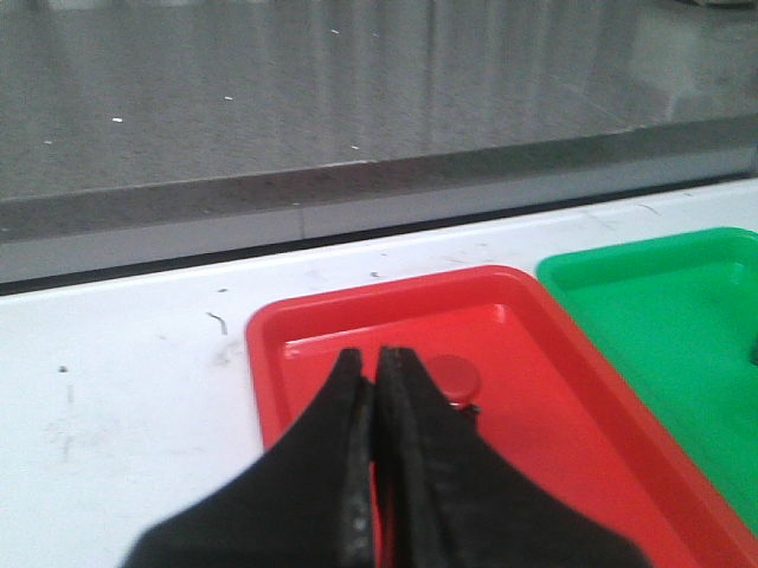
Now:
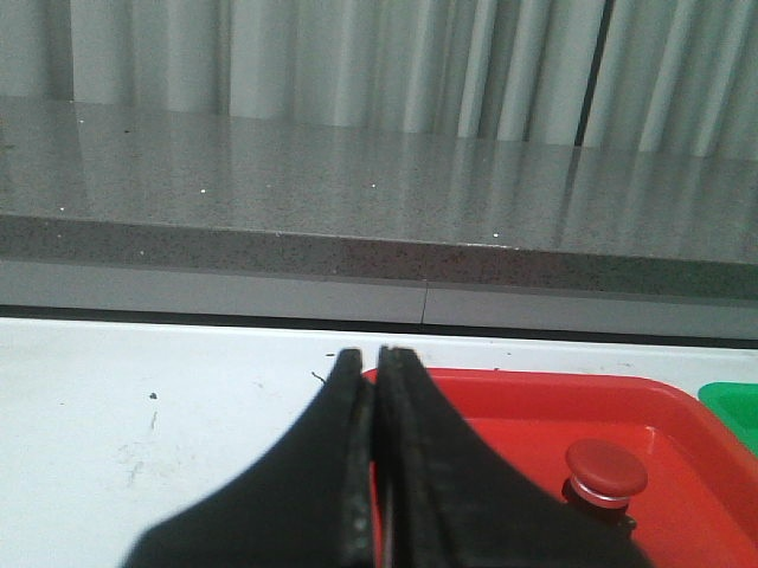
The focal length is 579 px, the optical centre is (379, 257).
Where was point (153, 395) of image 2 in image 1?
[62, 369]
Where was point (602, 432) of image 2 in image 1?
[460, 316]
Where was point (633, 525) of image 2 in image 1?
[478, 411]
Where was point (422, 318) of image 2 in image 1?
[301, 235]
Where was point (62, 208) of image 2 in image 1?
out of view
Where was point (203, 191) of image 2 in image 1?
[47, 142]
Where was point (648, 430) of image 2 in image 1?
[497, 307]
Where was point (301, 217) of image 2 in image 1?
[161, 159]
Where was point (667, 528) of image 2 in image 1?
[507, 390]
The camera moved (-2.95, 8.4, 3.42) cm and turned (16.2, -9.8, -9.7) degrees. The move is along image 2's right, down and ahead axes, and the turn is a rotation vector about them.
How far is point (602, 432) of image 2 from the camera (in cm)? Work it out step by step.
Same point in image 1: (460, 316)
Lens distortion: small
Corrected for the turn = (460, 316) rotated by (-16.2, 9.8, 9.7) degrees = (548, 521)
Parallax in y = 521 - 432 = 89 px
Pixels from centre = 521 - 257 = 264 px
Depth = (focal length * move down - pixels from centre * move ahead) / parallax = (579 * 8.4 - 264 * 3.42) / 89 = (4863.6 - 902.88) / 89 = 3960.72 / 89 = 44.5 cm
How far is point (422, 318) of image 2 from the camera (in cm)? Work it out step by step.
Same point in image 1: (301, 235)
Lens distortion: small
Corrected for the turn = (301, 235) rotated by (-16.2, 9.8, 9.7) degrees = (391, 396)
Parallax in y = 396 - 318 = 78 px
Pixels from centre = 396 - 257 = 139 px
Depth = (focal length * move down - pixels from centre * move ahead) / parallax = (579 * 8.4 - 139 * 3.42) / 78 = (4863.6 - 475.38) / 78 = 4388.22 / 78 = 56.3 cm
